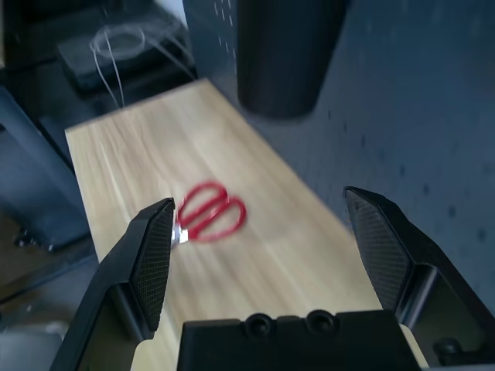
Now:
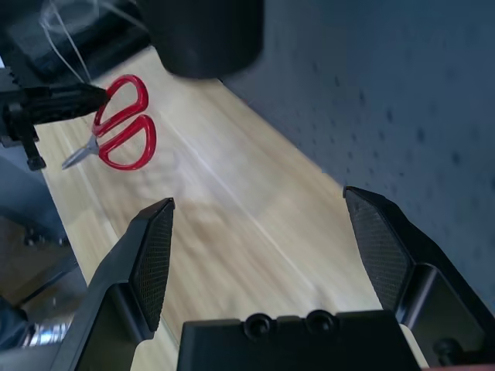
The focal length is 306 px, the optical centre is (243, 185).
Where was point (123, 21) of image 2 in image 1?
[163, 56]
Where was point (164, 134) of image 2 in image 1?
[194, 161]
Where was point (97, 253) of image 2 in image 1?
hidden
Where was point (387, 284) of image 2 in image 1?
on the gripper
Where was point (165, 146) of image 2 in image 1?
[195, 171]
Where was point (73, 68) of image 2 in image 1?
[110, 89]
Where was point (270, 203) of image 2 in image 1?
[283, 235]
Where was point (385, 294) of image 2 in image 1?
on the gripper
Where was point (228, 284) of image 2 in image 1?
[238, 301]
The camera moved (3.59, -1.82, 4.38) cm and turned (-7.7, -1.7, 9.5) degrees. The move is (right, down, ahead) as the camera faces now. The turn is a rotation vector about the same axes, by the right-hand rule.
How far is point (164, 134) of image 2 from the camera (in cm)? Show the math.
Same point in image 1: (194, 161)
Lens distortion: small
Corrected for the turn = (194, 161) rotated by (7.7, 1.7, -9.5) degrees = (196, 127)
Parallax in x = 196 - 164 = 32 px
Pixels from centre = 196 - 243 = -47 px
Depth = (focal length * move right - pixels from centre * move ahead) / parallax = (306 * 3.59 - (-47) * 4.38) / 32 = (1098.54 - (-205.86)) / 32 = 1304.4 / 32 = 40.8 cm
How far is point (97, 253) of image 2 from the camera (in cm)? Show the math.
Same point in image 1: hidden, so can't triangulate
Depth: about 33.6 cm
